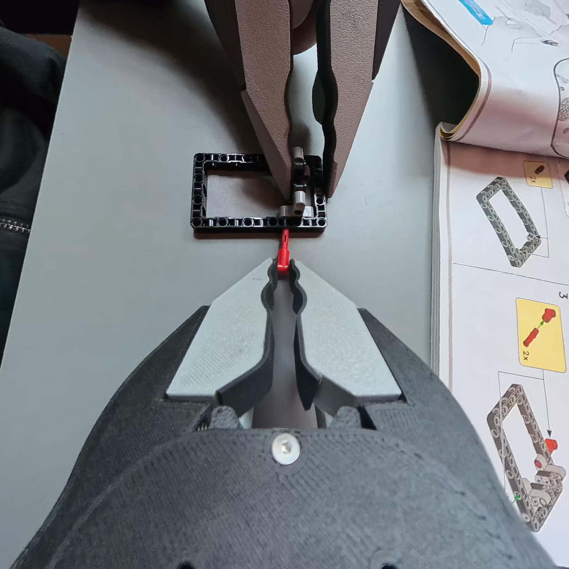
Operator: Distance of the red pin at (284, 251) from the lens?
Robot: 0.149 m or so.
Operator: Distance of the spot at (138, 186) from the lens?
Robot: 0.162 m or so.
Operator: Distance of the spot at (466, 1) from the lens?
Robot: 0.211 m or so.
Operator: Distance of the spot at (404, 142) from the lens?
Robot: 0.186 m or so.
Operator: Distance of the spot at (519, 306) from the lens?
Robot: 0.155 m or so.
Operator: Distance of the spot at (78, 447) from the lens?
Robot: 0.123 m or so.
